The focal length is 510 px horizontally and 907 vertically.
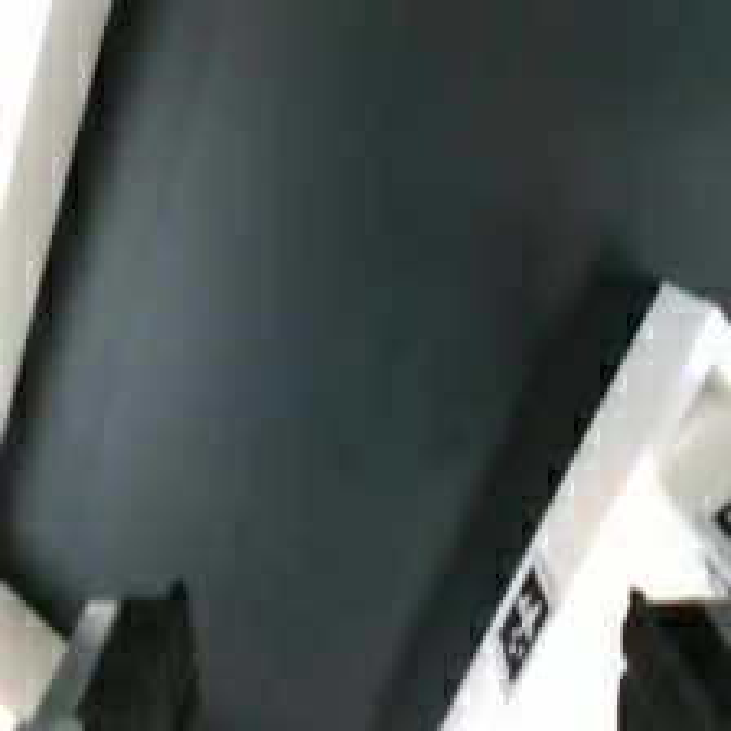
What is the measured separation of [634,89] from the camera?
0.174 metres

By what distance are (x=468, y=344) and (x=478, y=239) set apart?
2.1 cm

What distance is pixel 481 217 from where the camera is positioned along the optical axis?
0.591 ft

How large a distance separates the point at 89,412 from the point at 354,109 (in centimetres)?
11.6

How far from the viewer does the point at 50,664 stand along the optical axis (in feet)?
0.632

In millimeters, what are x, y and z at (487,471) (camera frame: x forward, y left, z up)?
(191, -43, -23)

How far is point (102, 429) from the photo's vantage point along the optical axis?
7.56 inches

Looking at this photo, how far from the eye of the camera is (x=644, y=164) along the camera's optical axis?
6.97 inches

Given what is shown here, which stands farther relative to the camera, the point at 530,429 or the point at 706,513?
the point at 530,429

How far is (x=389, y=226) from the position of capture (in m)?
0.181

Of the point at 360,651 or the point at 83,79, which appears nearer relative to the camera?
the point at 83,79

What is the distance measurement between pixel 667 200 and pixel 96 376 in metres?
0.206

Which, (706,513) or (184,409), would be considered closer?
(706,513)

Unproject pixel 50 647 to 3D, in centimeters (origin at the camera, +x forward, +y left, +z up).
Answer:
(19.6, 12.2, -6.2)

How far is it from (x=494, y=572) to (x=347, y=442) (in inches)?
2.45

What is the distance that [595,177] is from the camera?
0.178 m

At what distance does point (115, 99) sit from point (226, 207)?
4.2cm

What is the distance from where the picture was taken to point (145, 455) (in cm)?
19.3

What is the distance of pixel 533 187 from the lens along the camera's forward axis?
17.9 centimetres

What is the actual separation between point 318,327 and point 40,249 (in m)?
0.098

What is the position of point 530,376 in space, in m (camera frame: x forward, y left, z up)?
(0.186, -0.058, -0.003)
